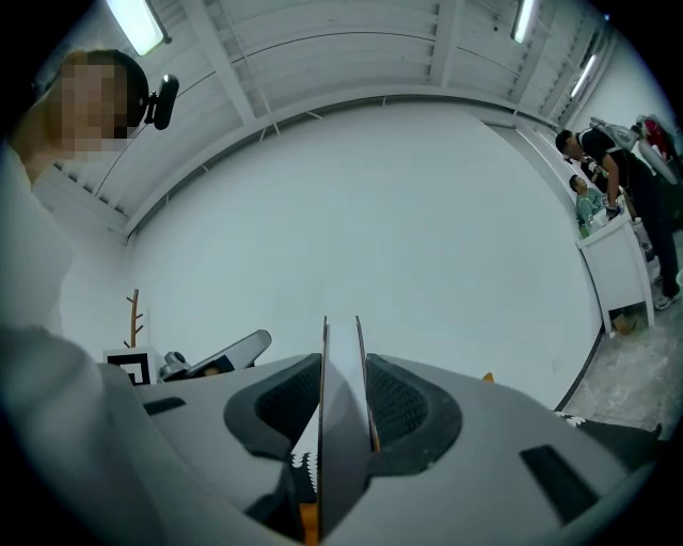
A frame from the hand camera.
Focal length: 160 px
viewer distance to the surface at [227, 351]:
0.143 m
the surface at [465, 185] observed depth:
0.765 m
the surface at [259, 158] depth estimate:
1.024 m
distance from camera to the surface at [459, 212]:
0.713 m
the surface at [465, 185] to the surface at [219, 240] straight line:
1.523 m
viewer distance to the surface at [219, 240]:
0.818 m
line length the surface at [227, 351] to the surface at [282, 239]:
0.691 m
